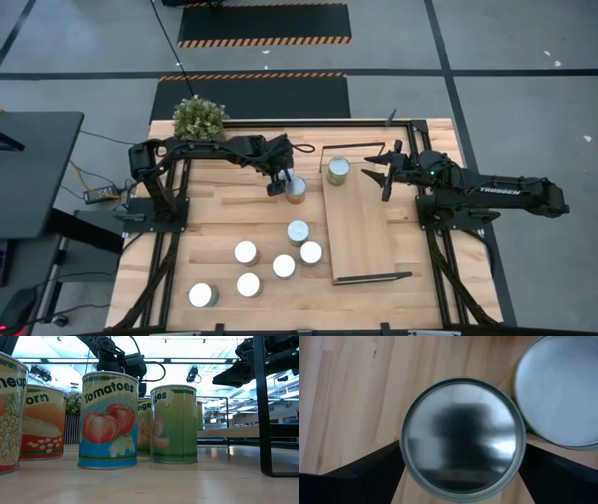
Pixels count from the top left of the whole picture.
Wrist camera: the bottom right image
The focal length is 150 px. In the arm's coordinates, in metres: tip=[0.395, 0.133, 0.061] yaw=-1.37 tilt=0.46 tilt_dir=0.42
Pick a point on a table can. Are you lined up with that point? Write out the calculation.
Table can: at (462, 436)
Where the gripper would land: (463, 447)
Error right in the image ≈ 0.001 m
Error up in the image ≈ 0.008 m
Image right, in the arm's axes = (cos(yaw), sin(yaw)) = (cos(-1.37), sin(-1.37)) = (0.199, -0.980)
Image up, in the arm's axes = (-sin(yaw), cos(yaw)) = (0.980, 0.199)
Move = error right * image right + error up * image up = 0.001 * (0.199, -0.980) + 0.008 * (0.980, 0.199) = (0.008, 0.001) m
Target = tip + move = (0.395, 0.133) + (0.008, 0.001) = (0.403, 0.134) m
Distance to move = sqrt(0.008^2 + 0.001^2) = 0.008 m
Lined up (within 0.02 m)? 0.008 < 0.02, so yes
